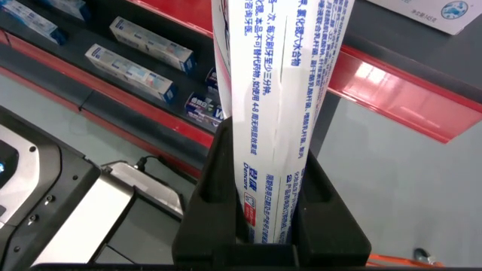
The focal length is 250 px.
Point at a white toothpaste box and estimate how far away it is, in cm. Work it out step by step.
Location: (131, 72)
Endpoints: (87, 51), (174, 94)
Size in the image = √((174 - 87)² + (94 - 51)²) = 97 px
Actual size ≈ 24.3 cm
Depth = focal length × actual size / size in the image = 250 × 24.3 / 97 = 62.6 cm
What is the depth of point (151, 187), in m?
0.911
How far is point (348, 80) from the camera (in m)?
0.201
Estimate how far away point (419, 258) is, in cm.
99.5
